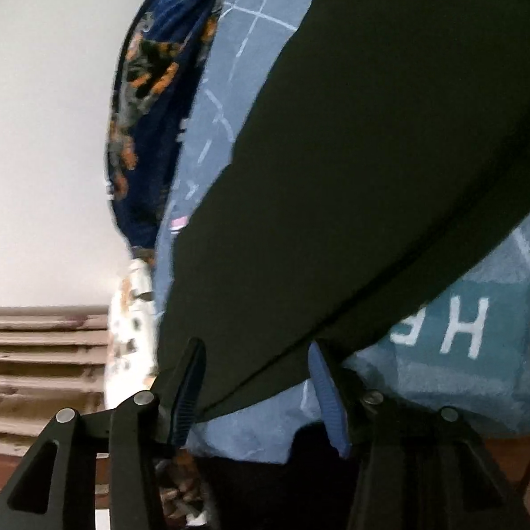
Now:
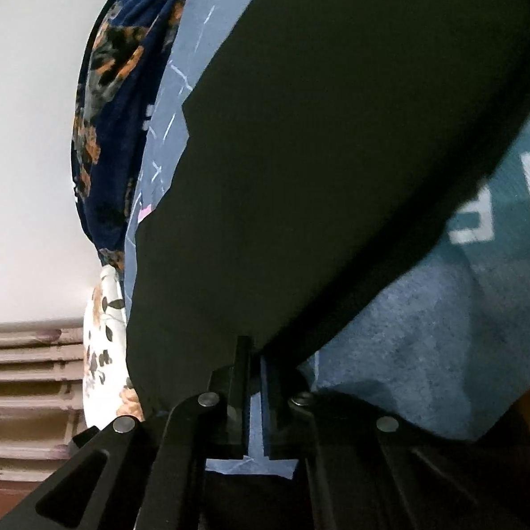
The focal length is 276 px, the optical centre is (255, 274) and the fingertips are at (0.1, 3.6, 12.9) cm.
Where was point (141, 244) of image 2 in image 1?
[177, 253]
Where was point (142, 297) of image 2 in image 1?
[172, 297]
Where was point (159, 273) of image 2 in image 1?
[190, 277]
